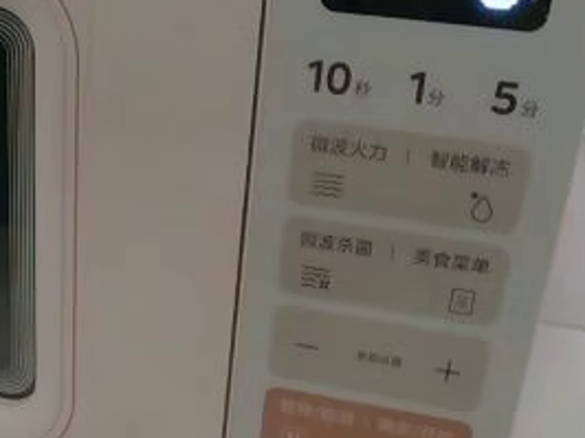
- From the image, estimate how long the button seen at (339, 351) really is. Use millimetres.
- Approx. 58 millimetres.
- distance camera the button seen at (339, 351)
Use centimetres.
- Approx. 24.3 centimetres.
